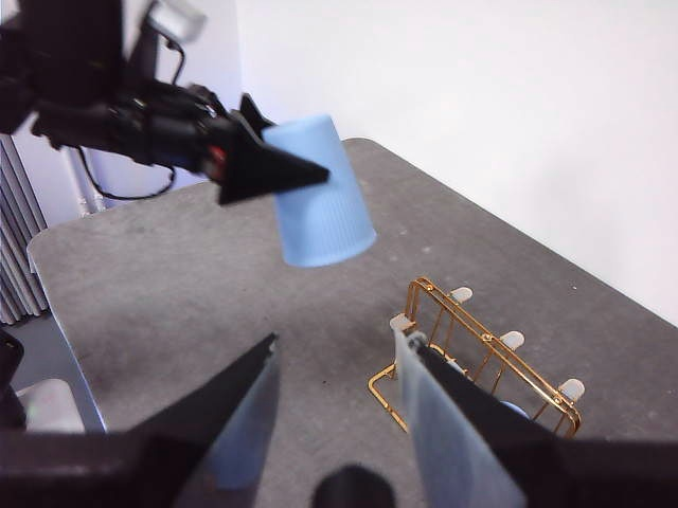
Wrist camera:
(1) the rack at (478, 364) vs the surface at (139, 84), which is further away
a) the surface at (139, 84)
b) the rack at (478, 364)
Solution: b) the rack at (478, 364)
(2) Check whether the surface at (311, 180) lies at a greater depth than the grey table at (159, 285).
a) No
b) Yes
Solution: a) No
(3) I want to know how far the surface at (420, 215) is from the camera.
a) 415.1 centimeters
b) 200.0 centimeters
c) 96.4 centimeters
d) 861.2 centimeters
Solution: c) 96.4 centimeters
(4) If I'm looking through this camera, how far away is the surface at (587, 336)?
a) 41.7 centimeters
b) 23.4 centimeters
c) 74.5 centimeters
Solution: c) 74.5 centimeters
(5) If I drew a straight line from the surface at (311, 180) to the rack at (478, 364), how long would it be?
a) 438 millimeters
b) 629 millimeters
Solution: a) 438 millimeters
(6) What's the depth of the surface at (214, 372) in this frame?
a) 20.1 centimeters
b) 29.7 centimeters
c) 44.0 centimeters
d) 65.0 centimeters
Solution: d) 65.0 centimeters
